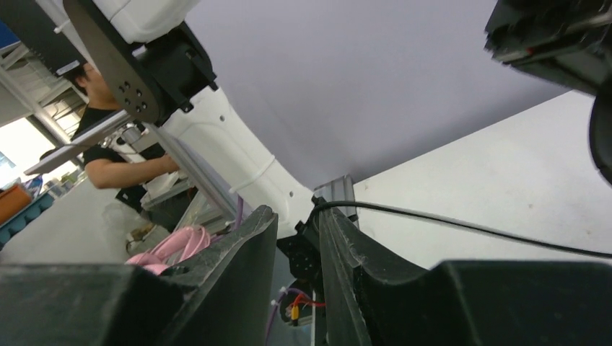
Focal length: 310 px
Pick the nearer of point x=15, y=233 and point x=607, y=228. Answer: Point x=607, y=228.
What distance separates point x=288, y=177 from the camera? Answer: Around 39.5 centimeters.
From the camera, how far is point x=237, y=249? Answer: Around 8.8 centimeters.
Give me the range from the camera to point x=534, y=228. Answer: Around 39.0 centimeters.
